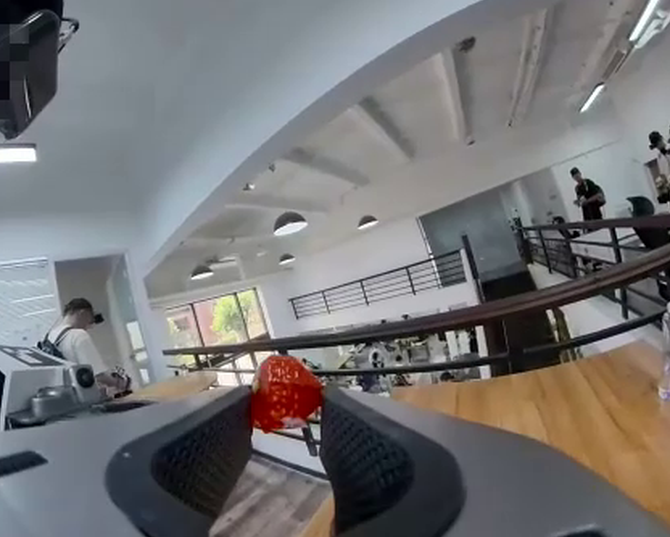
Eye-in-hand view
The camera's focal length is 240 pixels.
<question>Give me the range from the camera to pixel (152, 165). Use m. Number only.</question>
<answer>2.00</answer>
<question>depth of pixel (100, 233)
Use m. Number only.</question>
<answer>1.91</answer>
<question>is pixel (221, 126) closer than 0.6 metres to the camera</question>
<answer>No</answer>
<question>Estimate the camera's range to pixel (295, 274). Use m. Number only.</question>
<answer>7.73</answer>
<question>Which one is farther, camera-wise: pixel (329, 297) or pixel (430, 181)?</question>
<answer>pixel (329, 297)</answer>
<question>Report the depth value at pixel (416, 221). Use m. Number only.</question>
<answer>5.91</answer>
